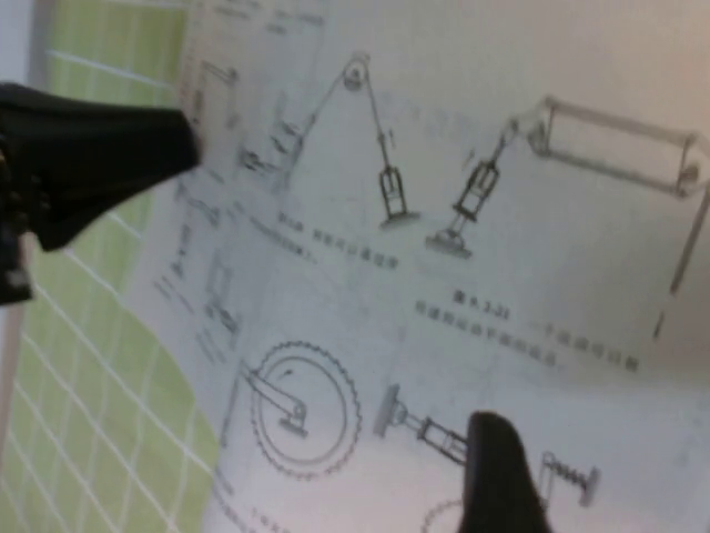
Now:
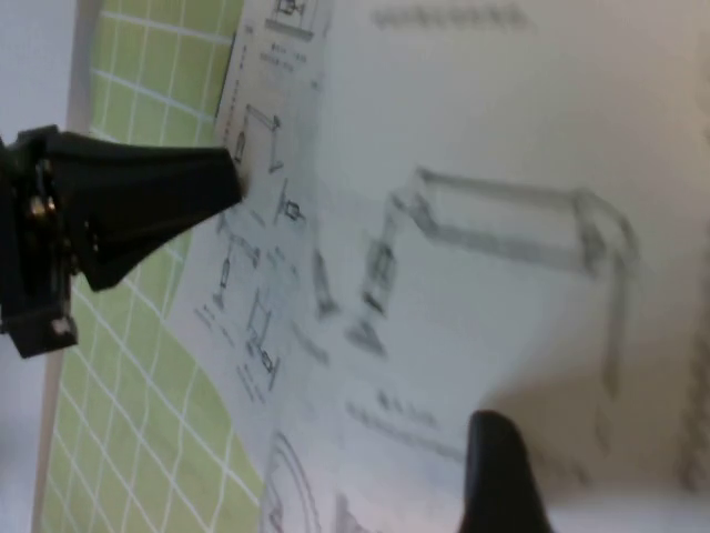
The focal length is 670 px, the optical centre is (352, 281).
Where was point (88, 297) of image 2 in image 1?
[44, 287]
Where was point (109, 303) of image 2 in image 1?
[65, 291]
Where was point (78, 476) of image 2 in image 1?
[34, 477]
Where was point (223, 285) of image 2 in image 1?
[182, 253]
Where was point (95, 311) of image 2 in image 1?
[51, 300]
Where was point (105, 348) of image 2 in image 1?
[62, 338]
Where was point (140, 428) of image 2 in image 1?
[97, 418]
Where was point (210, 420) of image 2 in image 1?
[169, 401]
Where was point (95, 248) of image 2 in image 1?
[46, 206]
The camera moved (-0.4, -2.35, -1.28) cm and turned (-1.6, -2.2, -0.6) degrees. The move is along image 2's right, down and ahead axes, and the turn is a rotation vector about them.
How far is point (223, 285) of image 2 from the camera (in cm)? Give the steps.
Same point in image 1: (182, 253)
Lens distortion: small
Corrected for the turn = (182, 253) rotated by (1.6, 2.2, 0.6) degrees = (209, 233)
Disparity in y = 233 - 285 = -52 px
Pixels from centre = 233 - 281 = -48 px
Depth = (focal length · move down - pixels from centre · move ahead) / disparity = (670 · (-2.35) - (-48) · (-1.28)) / (-52) = (-1574.5 - 61.44) / (-52) = -1635.94 / (-52) = 31.5 cm
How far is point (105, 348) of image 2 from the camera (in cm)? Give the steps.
Same point in image 1: (62, 338)
Lens distortion: small
Corrected for the turn = (62, 338) rotated by (1.6, 2.2, 0.6) degrees = (92, 316)
Disparity in y = 316 - 348 = -32 px
Pixels from centre = 316 - 281 = 35 px
Depth = (focal length · move down - pixels from centre · move ahead) / disparity = (670 · (-2.35) - 35 · (-1.28)) / (-32) = (-1574.5 - (-44.8)) / (-32) = -1529.7 / (-32) = 47.8 cm
